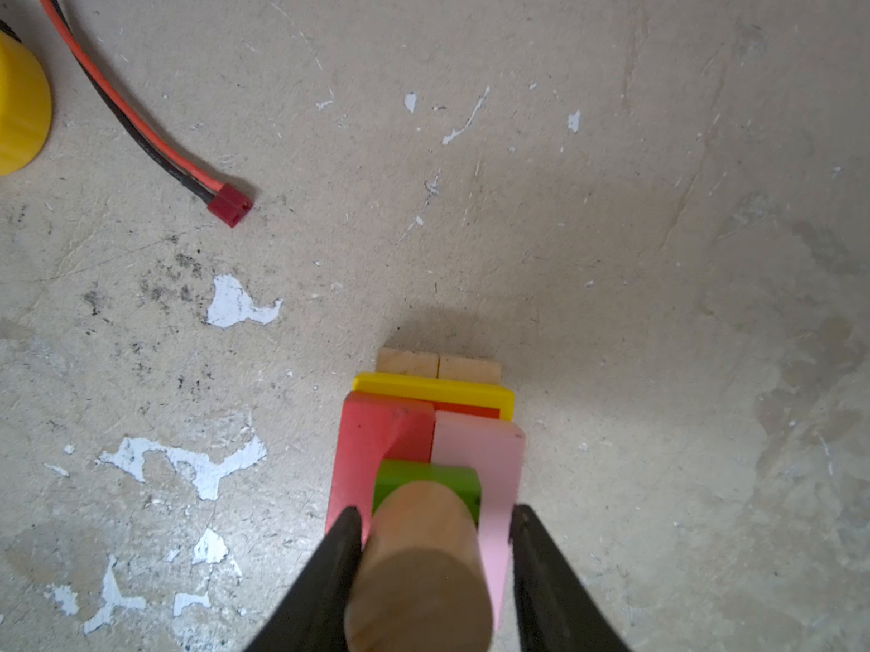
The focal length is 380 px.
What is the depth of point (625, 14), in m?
0.17
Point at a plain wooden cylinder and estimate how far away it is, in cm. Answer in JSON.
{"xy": [419, 606], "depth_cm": 7.2}
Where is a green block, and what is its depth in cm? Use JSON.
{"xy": [397, 472], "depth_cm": 10.8}
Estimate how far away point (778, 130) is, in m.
0.17
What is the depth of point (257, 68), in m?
0.16
